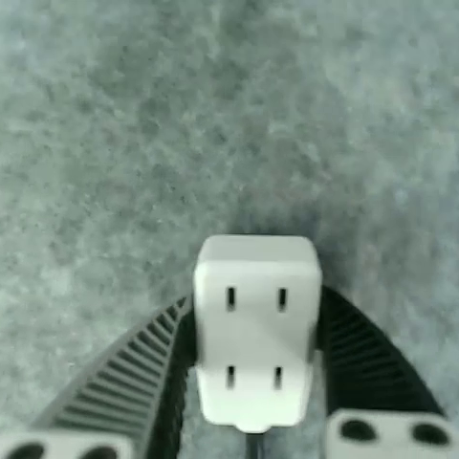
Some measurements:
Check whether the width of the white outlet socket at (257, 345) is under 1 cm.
Nope
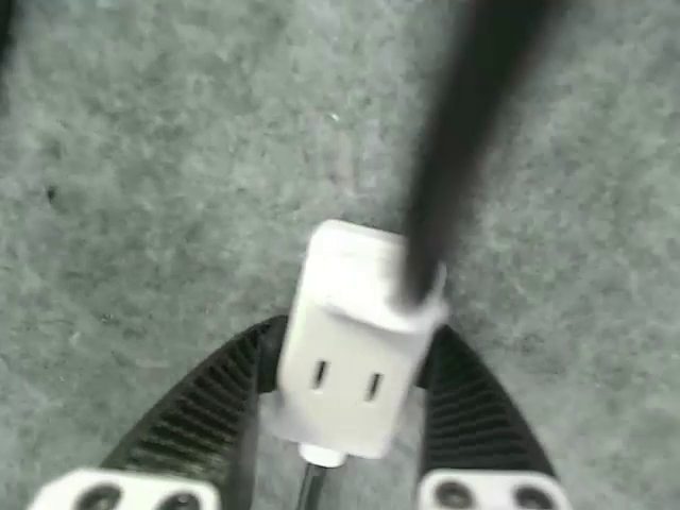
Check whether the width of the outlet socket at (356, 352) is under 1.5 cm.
Nope
